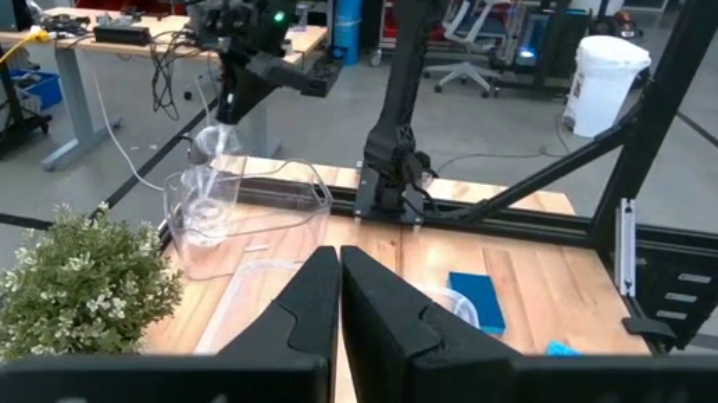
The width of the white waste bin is 1.2 feet.
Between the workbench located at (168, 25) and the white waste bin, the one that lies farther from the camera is the white waste bin.
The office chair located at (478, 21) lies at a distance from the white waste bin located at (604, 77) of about 3.5 feet.
